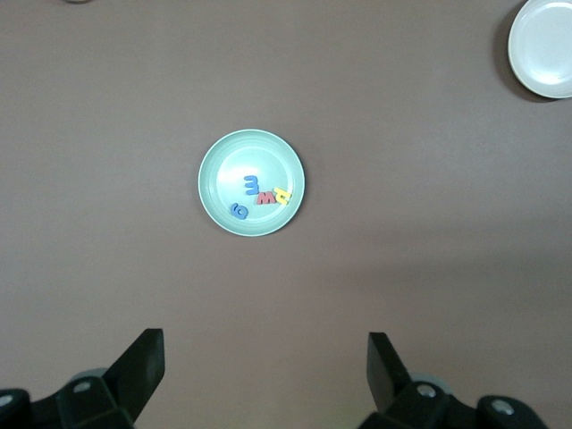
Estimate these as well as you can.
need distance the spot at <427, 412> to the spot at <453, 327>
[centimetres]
About 68.4 centimetres.
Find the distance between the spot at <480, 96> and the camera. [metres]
About 0.656 metres.
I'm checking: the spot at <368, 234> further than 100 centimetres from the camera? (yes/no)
No.
